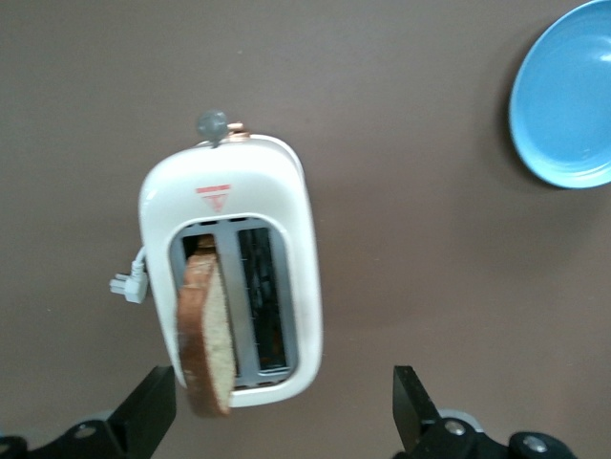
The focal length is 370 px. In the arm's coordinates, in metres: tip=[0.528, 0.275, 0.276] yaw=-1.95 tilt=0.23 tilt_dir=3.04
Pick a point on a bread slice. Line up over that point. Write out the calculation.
Bread slice: pixel (202, 316)
Spot straight below the gripper: (284, 264)
Gap right in the picture ~ -0.051 m
Gap up in the picture ~ -0.006 m
Picture right, in the arm's axes = (cos(yaw), sin(yaw)) = (cos(-1.95), sin(-1.95)) = (-0.370, -0.929)
Picture up, in the arm's axes = (-sin(yaw), cos(yaw)) = (0.929, -0.370)
Move = gap right * picture right + gap up * picture up = -0.051 * (-0.370, -0.929) + (-0.006) * (0.929, -0.370) = (0.013, 0.050) m
Goal = tip + move = (0.528, 0.275) + (0.013, 0.050) = (0.541, 0.325) m
Distance to move = sqrt(0.013**2 + 0.050**2) = 0.052 m
Lined up already (within 0.02 m)? 0.052 >= 0.02, so no
